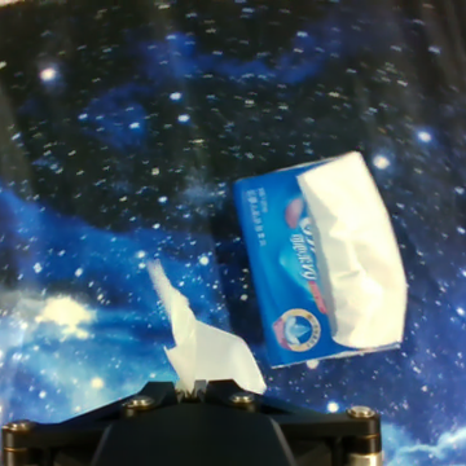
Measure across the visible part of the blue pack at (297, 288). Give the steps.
Real size: about 13.5 cm
Edge pixels: (271, 173), (314, 359)
Size in pixels = sqrt((314 - 271)^2 + (359 - 173)^2) = 191 px
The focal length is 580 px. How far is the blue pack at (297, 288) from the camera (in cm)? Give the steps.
Distance = focal length * real size / size in pixels = 580 * 13.5 / 191 = 41.0 cm
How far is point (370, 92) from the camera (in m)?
0.449
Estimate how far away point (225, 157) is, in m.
0.458
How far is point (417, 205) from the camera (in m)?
0.454
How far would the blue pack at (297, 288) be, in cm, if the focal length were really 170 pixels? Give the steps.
Distance = focal length * real size / size in pixels = 170 * 13.5 / 191 = 12.0 cm
